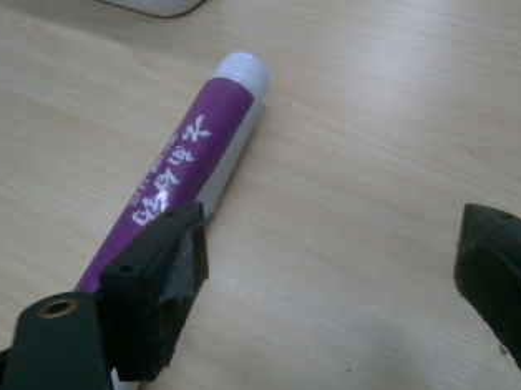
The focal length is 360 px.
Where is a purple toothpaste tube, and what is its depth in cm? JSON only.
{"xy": [188, 176], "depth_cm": 13.9}
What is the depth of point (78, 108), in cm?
20.2
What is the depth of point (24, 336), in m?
0.055
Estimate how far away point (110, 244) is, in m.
0.112
